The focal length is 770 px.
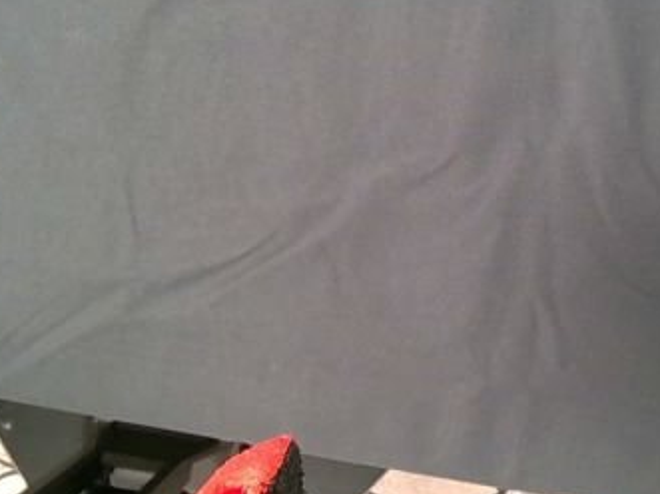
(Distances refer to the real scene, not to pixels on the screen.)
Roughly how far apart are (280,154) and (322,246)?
1.50 inches

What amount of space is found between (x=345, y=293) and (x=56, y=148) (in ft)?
0.392

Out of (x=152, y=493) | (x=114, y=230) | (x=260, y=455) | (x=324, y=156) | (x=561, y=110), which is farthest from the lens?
(x=152, y=493)

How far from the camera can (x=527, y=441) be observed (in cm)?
31.4

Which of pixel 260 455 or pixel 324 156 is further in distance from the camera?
pixel 324 156

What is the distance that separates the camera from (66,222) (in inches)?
12.35

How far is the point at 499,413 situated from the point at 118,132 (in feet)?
0.604

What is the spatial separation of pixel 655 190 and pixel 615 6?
67 millimetres

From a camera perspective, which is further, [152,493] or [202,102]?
[152,493]

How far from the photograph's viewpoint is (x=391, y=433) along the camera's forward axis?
12.72 inches

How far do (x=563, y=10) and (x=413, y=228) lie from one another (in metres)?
0.094

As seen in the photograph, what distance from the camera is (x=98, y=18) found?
0.936 ft

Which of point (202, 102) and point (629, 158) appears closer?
point (629, 158)

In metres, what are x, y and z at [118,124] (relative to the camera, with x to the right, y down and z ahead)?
(-0.075, -0.044, 0.297)

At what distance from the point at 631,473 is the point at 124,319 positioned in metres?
0.220

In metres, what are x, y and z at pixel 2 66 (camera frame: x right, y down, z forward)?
(-0.115, -0.064, 0.297)

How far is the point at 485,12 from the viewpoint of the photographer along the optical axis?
26.1 cm

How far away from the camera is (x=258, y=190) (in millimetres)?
297

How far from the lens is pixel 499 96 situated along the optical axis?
27.0 centimetres

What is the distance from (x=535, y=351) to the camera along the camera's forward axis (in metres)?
0.300

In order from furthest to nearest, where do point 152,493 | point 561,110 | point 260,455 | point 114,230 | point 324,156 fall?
point 152,493, point 114,230, point 324,156, point 561,110, point 260,455

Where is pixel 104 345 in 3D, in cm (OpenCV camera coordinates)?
(-9.0, 4.1, 33.0)

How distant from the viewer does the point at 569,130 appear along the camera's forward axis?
269 mm
